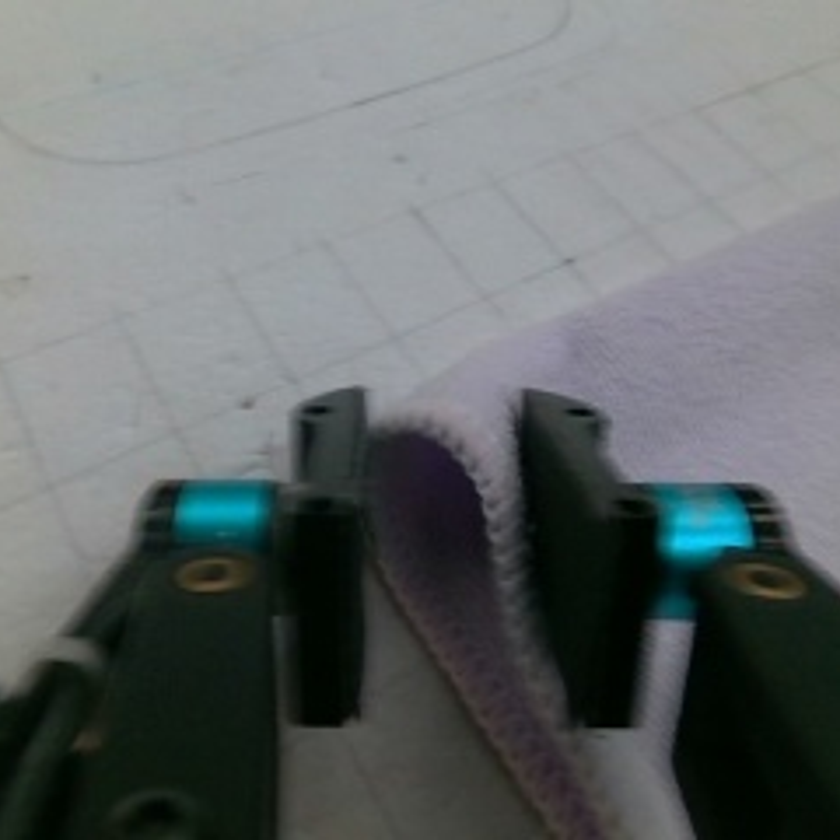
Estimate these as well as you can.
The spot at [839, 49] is 0 millimeters above the table.
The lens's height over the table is 102 millimeters.
